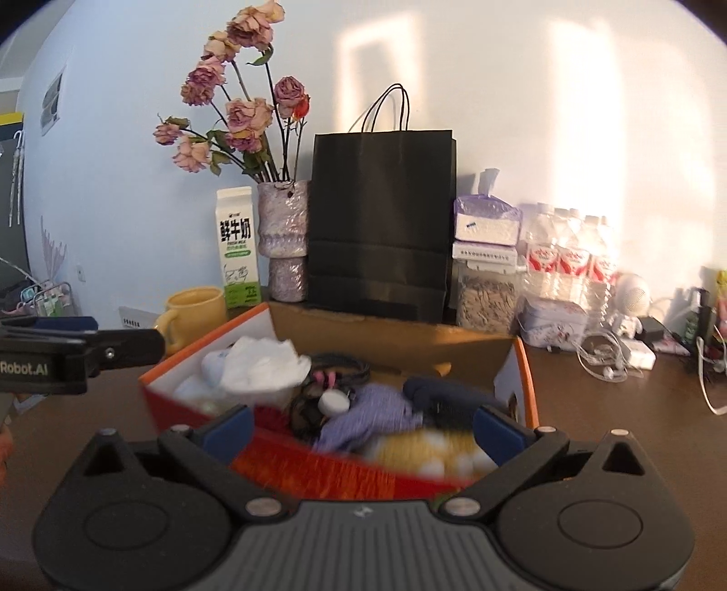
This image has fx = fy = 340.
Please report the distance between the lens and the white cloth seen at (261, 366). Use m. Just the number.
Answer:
0.275
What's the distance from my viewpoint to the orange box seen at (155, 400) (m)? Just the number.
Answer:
0.251
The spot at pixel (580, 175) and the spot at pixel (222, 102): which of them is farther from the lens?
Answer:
spot at pixel (222, 102)
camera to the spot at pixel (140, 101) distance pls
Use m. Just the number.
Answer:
0.745
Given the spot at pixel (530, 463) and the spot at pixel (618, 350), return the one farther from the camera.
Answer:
spot at pixel (618, 350)
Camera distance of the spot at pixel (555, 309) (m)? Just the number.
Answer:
0.480
